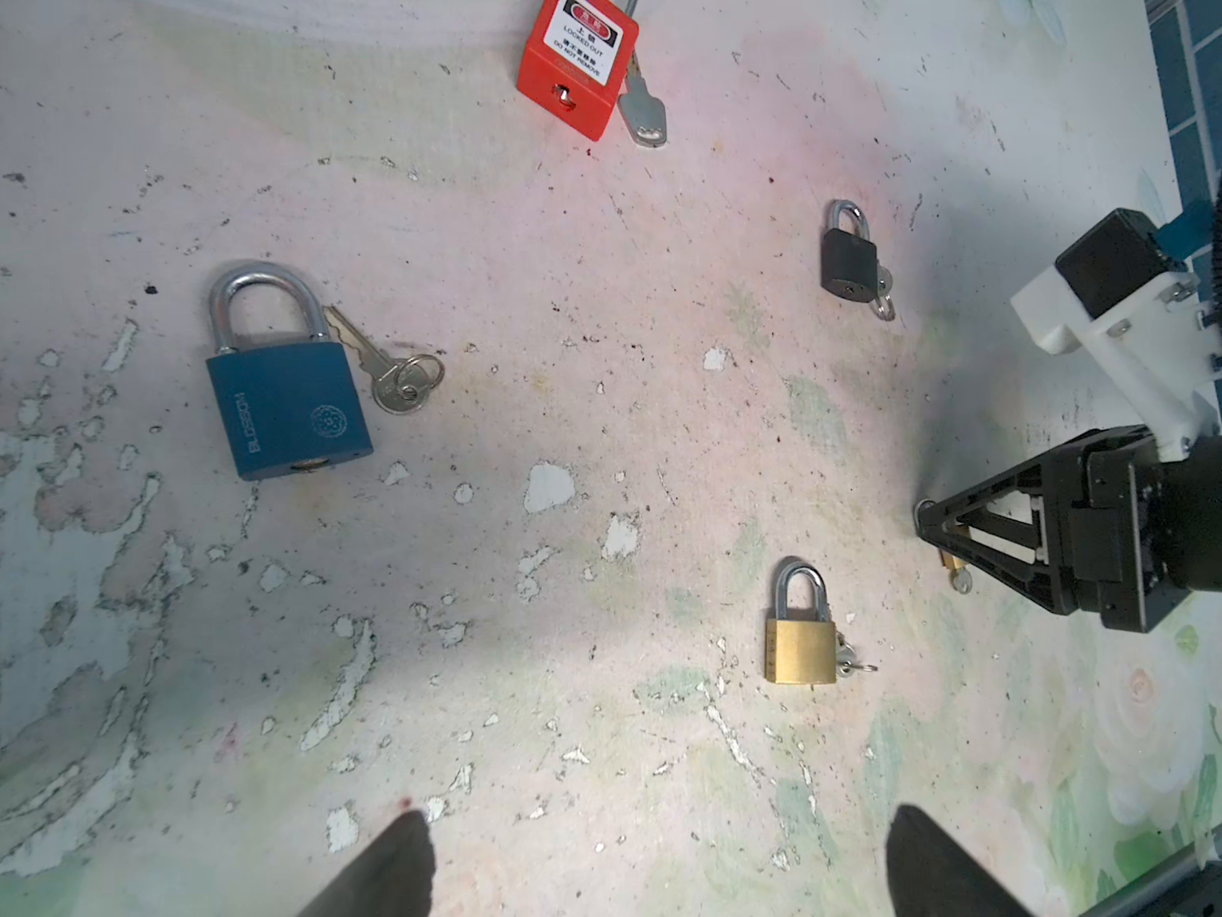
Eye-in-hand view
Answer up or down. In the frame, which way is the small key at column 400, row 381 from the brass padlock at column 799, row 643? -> up
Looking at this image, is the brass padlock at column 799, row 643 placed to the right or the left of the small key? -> right
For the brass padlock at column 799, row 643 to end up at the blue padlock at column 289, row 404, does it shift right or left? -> left
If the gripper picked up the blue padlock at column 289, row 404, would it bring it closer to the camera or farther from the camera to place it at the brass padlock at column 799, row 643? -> farther
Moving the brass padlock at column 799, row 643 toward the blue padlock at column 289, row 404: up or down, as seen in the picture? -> up
